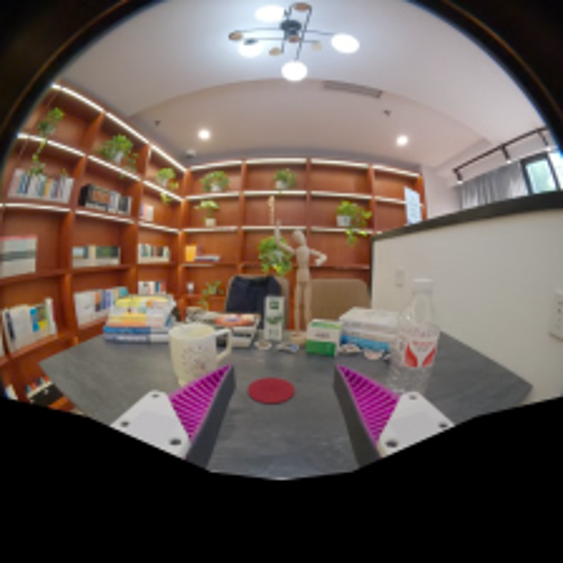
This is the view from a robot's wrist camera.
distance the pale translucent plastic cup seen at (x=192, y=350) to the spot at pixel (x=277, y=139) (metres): 2.50
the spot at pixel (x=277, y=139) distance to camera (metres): 2.14
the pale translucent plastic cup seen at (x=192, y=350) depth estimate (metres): 0.34
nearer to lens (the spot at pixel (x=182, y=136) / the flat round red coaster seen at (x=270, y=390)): flat round red coaster seen at (x=270, y=390)
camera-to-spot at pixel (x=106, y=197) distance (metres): 1.28
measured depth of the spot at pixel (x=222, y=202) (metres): 2.58
